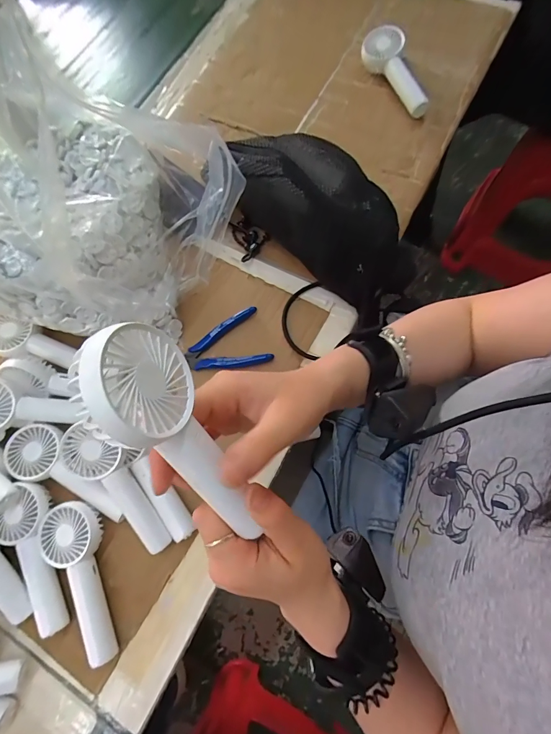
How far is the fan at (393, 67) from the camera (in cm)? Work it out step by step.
Opposite edges: (380, 25), (414, 119)
Actual span ≈ 14.0 cm
Span in the image = √((414 − 380)² + (119 − 25)²) = 100 px
Focal length ≈ 360 px
Distance = focal length × actual span ÷ span in the image = 360 × 14.0 ÷ 100 = 50.4 cm
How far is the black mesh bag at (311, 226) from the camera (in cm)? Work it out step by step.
Opposite edges: (247, 139), (403, 292)
Actual span ≈ 25.8 cm
Span in the image = √((403 − 247)² + (292 − 139)²) = 219 px
Distance = focal length × actual span ÷ span in the image = 360 × 25.8 ÷ 219 = 42.4 cm
